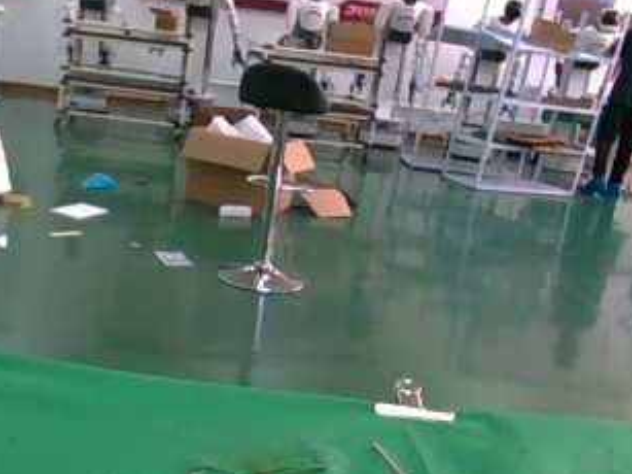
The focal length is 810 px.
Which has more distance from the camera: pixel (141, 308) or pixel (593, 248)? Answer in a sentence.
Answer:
I'd go with pixel (593, 248).
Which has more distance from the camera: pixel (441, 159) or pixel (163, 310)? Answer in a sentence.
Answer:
I'd go with pixel (441, 159).
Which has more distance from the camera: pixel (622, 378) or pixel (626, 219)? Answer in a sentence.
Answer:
I'd go with pixel (626, 219).
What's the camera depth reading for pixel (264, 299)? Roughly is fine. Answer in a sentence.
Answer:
I'd say 3.1 m.
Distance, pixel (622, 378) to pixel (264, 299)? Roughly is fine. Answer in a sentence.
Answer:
I get 1.3 m.
